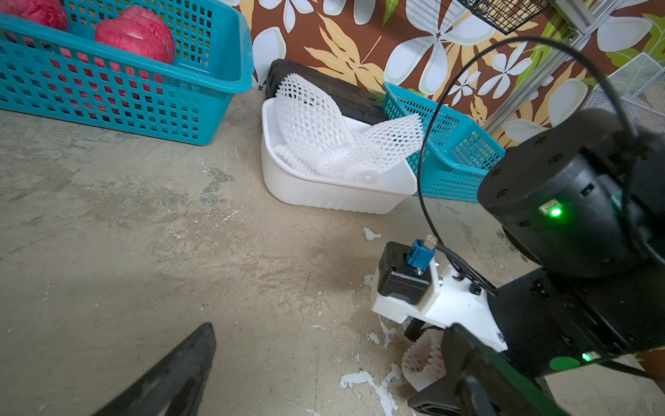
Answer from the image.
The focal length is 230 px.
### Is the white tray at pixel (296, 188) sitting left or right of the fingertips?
left

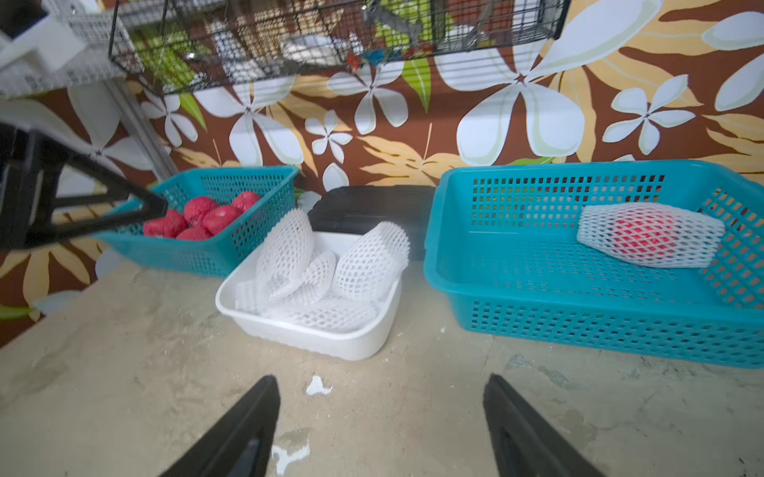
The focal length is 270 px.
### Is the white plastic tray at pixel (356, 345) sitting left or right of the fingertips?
left

